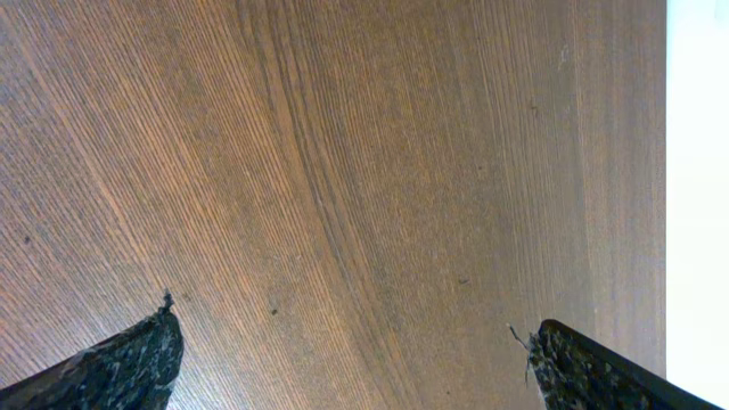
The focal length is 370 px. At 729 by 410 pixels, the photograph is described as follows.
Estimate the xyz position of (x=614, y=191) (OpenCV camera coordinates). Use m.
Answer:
(0.272, -0.016, 0.401)

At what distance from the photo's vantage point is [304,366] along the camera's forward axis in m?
0.27

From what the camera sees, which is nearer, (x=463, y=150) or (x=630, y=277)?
(x=463, y=150)

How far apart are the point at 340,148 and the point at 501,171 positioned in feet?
0.50

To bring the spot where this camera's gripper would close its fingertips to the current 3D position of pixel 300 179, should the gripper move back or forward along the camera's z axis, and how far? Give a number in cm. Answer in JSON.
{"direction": "forward", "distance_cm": 14.8}

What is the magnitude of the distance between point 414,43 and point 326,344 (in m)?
0.23

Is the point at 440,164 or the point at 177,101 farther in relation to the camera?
the point at 440,164

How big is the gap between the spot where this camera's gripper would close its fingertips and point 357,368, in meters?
0.22

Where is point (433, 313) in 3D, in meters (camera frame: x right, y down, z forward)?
(0.059, 0.093, 0.318)

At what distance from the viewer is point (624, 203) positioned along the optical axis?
413 mm

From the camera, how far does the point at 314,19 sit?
0.745 feet

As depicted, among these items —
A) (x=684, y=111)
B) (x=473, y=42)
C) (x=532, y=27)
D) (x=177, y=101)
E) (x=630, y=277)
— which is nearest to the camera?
(x=177, y=101)

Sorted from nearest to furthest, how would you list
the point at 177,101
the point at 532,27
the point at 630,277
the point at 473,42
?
the point at 177,101
the point at 473,42
the point at 532,27
the point at 630,277

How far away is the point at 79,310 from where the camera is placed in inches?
7.98

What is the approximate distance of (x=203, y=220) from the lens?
22.2cm

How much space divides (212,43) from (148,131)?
0.06m

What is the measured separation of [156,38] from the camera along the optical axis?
0.636 feet

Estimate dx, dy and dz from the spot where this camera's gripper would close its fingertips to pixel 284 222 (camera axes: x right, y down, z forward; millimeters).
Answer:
(-52, -23, 149)

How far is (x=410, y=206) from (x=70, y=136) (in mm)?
213

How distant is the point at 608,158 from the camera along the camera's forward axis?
1.262ft

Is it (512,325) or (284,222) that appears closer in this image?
(284,222)

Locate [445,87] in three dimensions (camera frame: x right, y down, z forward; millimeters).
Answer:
(61, -90, 279)

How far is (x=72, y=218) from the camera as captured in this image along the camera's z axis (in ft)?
0.63

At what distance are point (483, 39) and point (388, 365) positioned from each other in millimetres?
273

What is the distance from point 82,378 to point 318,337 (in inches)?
8.74

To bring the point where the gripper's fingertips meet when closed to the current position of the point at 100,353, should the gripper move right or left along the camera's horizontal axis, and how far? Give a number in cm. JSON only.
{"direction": "left", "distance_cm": 4.9}

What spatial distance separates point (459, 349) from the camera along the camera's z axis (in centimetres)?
34.1
